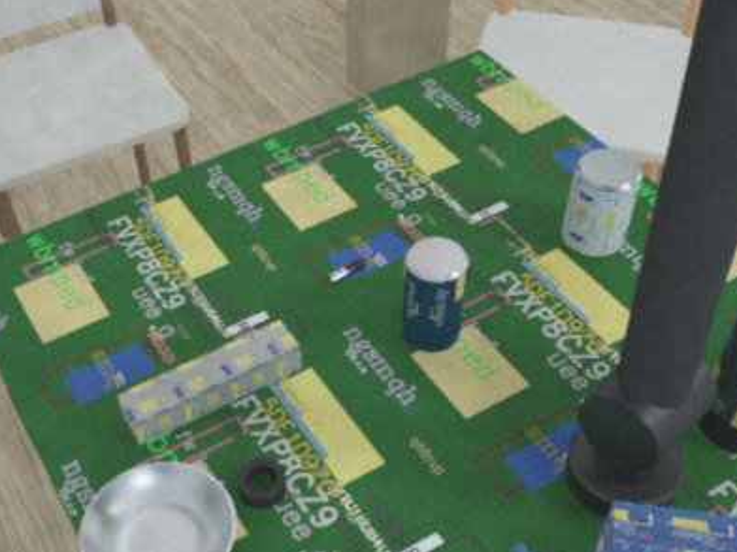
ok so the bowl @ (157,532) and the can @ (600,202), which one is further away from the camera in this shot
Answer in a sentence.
Of the pair the bowl @ (157,532) and the can @ (600,202), the one farther out is the can.
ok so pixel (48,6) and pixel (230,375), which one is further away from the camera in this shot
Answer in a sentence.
Of the pair pixel (48,6) and pixel (230,375), the one farther out is pixel (48,6).
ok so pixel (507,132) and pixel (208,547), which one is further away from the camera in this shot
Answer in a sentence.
Of the pair pixel (507,132) and pixel (208,547), the one farther out is pixel (507,132).
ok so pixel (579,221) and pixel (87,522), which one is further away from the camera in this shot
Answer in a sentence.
Of the pair pixel (579,221) and pixel (87,522), the one farther out is pixel (579,221).
